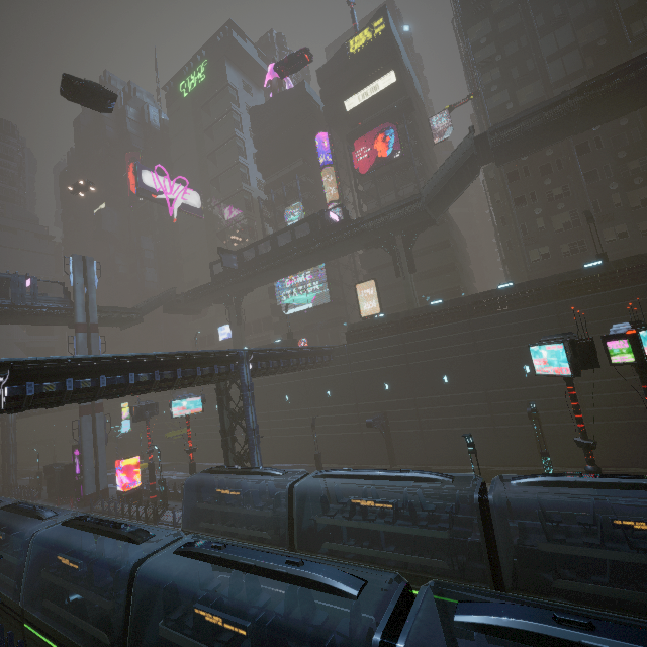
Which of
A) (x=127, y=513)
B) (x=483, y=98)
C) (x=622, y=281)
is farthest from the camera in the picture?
(x=483, y=98)

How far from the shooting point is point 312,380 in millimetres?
35375

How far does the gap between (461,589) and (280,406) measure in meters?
28.8

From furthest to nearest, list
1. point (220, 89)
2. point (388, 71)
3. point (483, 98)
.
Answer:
point (220, 89) → point (388, 71) → point (483, 98)

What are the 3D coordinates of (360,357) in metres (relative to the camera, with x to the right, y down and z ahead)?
(3.70, 3.40, 32.44)

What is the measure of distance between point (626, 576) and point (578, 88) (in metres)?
30.9

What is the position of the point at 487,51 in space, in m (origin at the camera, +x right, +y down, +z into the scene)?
(18.49, -30.66, 36.41)

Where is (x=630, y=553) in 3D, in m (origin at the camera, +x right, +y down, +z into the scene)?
(8.34, 6.25, 8.80)

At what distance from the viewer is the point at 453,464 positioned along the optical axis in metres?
27.9

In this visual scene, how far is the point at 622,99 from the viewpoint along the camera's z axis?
80.7 ft

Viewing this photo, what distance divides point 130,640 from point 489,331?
27.0m

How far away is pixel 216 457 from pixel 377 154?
1785 inches

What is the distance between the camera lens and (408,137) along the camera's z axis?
132 ft

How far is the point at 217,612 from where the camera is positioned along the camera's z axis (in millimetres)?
7699

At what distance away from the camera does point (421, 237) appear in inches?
1591

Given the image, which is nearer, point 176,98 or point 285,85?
point 285,85

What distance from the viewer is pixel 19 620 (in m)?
13.6

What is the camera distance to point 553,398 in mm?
24016

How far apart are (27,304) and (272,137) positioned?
4265 cm

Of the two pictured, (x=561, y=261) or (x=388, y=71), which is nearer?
(x=561, y=261)

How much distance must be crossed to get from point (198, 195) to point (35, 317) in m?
44.7

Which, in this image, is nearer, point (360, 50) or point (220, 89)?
point (360, 50)

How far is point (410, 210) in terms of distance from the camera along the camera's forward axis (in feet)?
102
